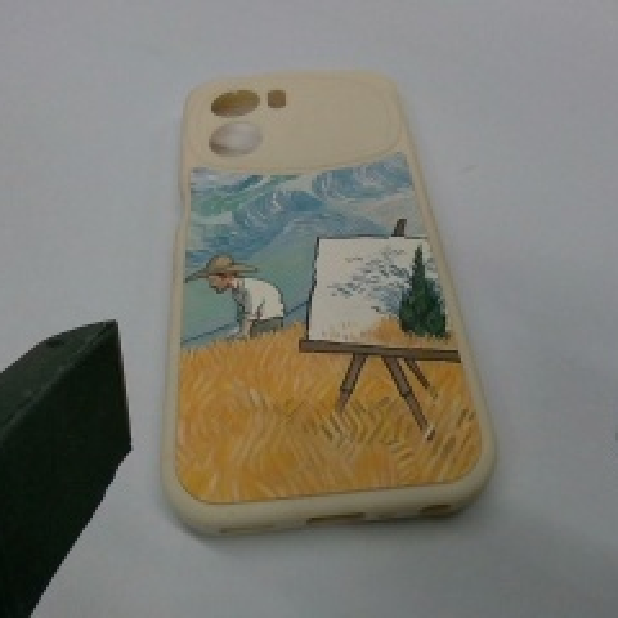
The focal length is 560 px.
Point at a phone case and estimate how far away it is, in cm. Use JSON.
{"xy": [330, 431], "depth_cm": 13.5}
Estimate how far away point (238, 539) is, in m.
0.13
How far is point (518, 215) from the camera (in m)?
0.19
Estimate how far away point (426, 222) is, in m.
0.18
